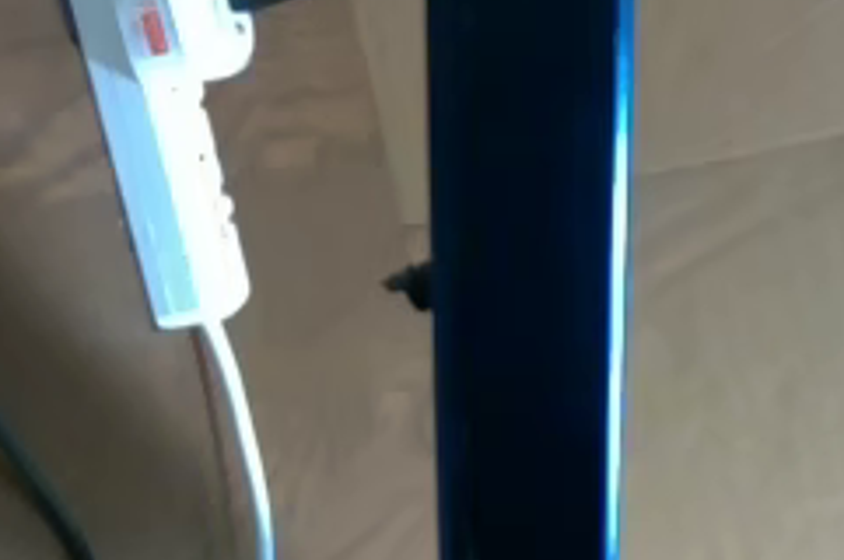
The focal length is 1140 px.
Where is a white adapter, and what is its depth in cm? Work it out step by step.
Position in the image: (166, 36)
Opposite edges: (97, 96), (249, 55)
Apparent span = sqrt((249 - 97)**2 + (96 - 55)**2) = 157 px
Physical span ~ 6.6 cm
Distance from the camera = focal length * physical span / apparent span = 1140 * 6.6 / 157 = 47.9 cm
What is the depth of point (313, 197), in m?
0.743
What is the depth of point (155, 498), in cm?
47.5
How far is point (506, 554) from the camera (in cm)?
6.0
